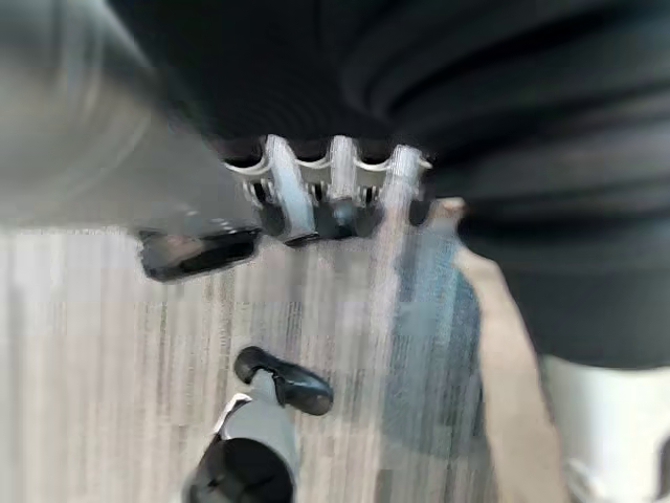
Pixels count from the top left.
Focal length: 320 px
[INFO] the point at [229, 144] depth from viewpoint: 9.4cm
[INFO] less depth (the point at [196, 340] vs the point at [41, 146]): The point at [41, 146]
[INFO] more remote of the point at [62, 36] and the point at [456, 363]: The point at [456, 363]
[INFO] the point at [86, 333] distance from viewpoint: 61.9cm
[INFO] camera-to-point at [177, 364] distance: 62.1cm
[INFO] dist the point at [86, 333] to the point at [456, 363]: 73.4cm
